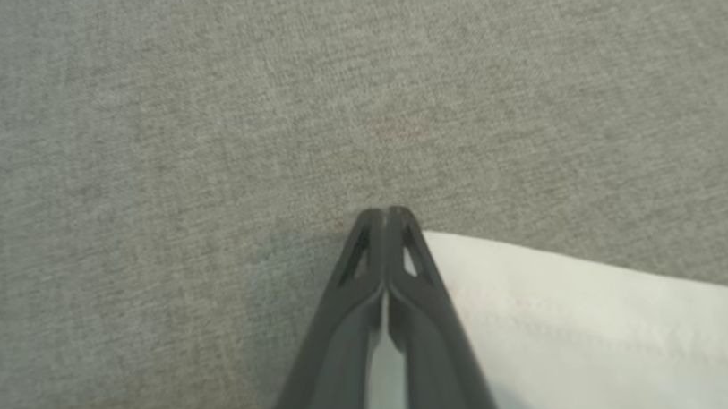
Now find how far the point at <221, 92> is from the point at <120, 51>.
A. 4.5cm B. 3.2cm
B.
Of the point at <689, 333> and the point at <120, 51>, is the latter farther from the camera?
A. No B. Yes
B.
How much distance separates the camera from the sleeve near <649, 354>?
A. 9.4cm B. 16.4cm C. 5.4cm D. 28.6cm
A.
I want to know how far the sleeve near <649, 354> is from the point at <185, 201>.
A. 27.3cm B. 17.4cm C. 42.8cm D. 11.1cm
D.
